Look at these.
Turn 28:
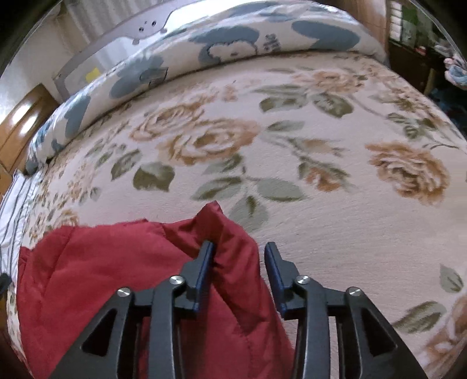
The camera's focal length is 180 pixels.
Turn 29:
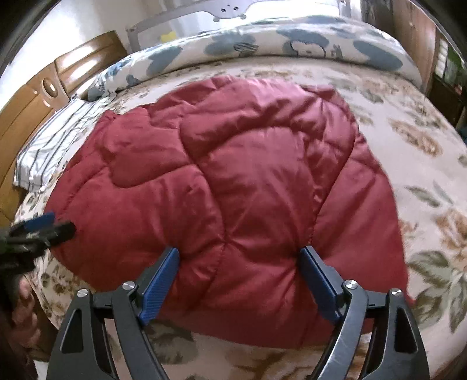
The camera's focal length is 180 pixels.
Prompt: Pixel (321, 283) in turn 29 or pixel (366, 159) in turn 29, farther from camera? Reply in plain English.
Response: The farther one is pixel (366, 159) in turn 29.

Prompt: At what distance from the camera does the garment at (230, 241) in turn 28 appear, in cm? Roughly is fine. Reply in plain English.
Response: Somewhere near 12 centimetres.

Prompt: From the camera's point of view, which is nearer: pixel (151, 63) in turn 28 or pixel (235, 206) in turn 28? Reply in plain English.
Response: Pixel (235, 206) in turn 28 is nearer the lens.

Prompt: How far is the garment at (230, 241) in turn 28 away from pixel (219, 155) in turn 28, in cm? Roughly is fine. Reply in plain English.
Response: Looks like 15 centimetres.

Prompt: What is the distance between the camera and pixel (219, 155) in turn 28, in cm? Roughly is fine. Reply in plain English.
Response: It's 24 centimetres away.

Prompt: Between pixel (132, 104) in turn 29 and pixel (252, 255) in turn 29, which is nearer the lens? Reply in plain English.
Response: The nearer one is pixel (252, 255) in turn 29.

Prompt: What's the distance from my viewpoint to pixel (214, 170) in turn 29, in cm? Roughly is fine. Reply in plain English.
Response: Pixel (214, 170) in turn 29 sits about 13 centimetres away.

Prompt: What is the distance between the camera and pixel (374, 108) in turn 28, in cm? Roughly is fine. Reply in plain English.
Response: The depth is 23 centimetres.

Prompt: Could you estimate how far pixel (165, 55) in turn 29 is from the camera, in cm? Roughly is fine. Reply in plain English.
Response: About 61 centimetres from the camera.

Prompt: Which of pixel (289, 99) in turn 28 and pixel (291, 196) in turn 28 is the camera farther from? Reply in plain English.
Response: I think pixel (289, 99) in turn 28.

